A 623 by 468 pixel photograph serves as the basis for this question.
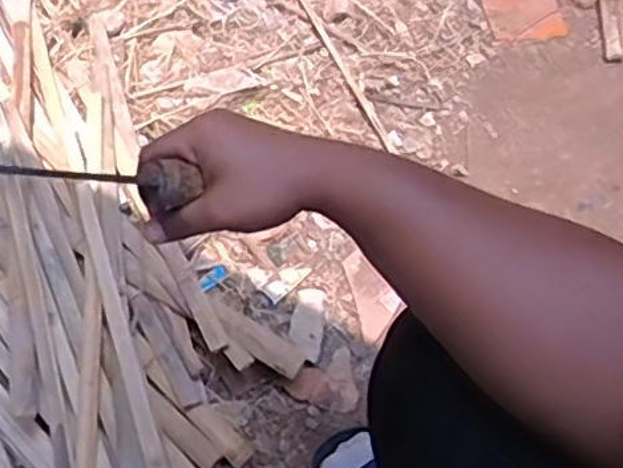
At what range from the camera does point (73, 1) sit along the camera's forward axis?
3.974 feet

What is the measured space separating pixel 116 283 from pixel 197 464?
0.754 feet

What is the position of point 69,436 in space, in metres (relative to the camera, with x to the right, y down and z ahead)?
(-0.265, 0.219, 0.830)

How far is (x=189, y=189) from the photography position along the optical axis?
474 mm

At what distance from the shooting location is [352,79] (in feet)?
3.81

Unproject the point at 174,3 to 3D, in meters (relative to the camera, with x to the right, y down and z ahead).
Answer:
(-0.228, -0.383, 1.212)

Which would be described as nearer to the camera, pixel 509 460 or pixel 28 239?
pixel 509 460

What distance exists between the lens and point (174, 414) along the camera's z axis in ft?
2.84

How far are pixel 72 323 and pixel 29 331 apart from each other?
49 mm

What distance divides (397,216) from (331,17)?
2.788 ft

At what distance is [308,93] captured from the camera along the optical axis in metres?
1.14

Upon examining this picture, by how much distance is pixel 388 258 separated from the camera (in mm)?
464

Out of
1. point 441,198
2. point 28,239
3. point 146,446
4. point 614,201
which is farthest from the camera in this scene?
point 614,201

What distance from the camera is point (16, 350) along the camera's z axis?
2.868ft

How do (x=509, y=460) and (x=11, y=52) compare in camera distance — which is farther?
(x=11, y=52)

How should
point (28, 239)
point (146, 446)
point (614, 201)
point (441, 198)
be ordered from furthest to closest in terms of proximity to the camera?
point (614, 201) > point (28, 239) > point (146, 446) > point (441, 198)

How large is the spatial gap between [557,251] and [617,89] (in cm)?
86.3

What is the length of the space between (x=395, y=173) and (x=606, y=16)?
3.232 ft

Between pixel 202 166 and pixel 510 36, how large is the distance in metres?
0.93

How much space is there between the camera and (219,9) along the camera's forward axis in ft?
3.94

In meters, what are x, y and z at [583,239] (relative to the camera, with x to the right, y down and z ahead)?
(0.153, 0.002, 0.444)

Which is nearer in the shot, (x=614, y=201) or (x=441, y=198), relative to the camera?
(x=441, y=198)

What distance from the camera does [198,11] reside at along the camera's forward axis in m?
1.20
